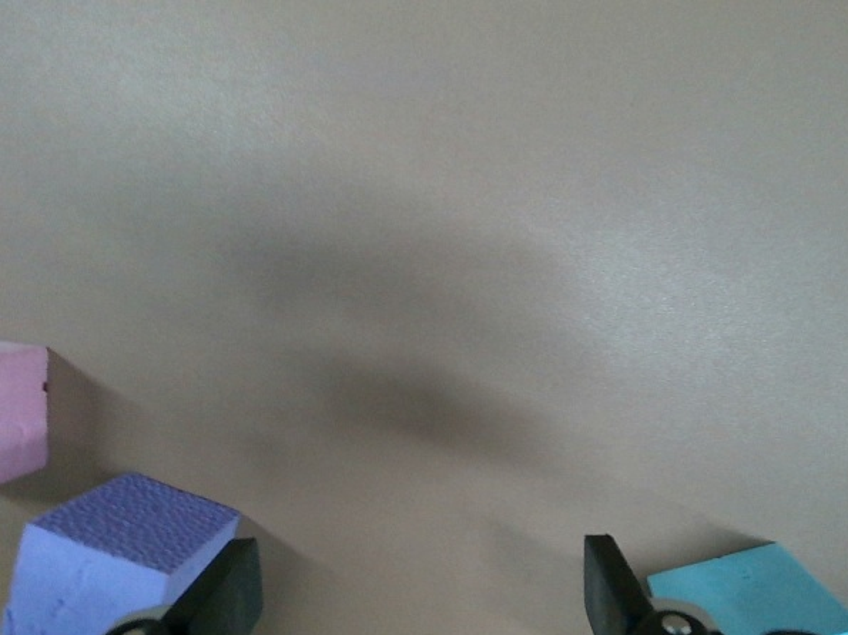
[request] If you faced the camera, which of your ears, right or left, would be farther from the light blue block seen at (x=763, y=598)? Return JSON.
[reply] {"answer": "right"}
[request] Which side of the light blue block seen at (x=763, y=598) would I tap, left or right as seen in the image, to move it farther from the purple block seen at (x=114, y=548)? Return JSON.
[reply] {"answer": "left"}
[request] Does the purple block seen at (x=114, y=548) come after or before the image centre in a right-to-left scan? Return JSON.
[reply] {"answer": "after"}
